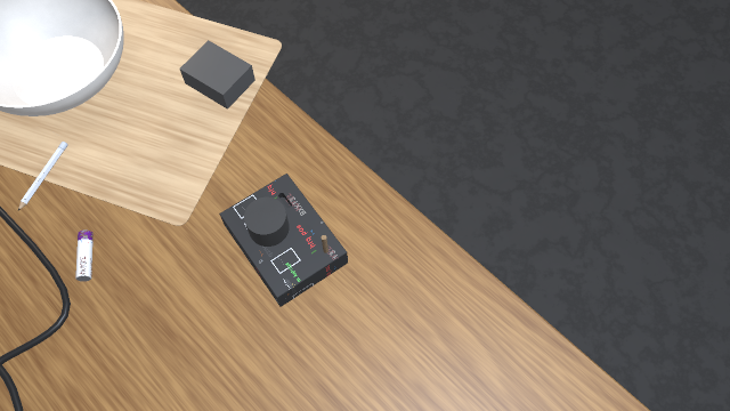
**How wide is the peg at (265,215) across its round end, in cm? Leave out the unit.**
4.0

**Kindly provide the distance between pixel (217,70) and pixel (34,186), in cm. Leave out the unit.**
22.8

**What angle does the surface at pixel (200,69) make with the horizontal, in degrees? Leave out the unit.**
0

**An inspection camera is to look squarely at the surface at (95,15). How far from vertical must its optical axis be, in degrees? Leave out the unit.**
52

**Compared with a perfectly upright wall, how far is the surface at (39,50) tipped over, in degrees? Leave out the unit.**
89

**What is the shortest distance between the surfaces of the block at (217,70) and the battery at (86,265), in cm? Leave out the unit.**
19.6

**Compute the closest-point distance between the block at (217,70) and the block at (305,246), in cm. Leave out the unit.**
12.2

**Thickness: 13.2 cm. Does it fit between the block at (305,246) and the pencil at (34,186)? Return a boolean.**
true

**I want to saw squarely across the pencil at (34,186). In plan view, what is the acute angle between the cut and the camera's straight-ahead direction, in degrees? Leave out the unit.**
68

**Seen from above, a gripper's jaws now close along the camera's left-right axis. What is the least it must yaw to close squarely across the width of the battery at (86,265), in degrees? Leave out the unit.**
7

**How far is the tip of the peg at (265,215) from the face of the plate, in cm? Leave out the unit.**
2.7

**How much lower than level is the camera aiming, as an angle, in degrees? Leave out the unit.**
62

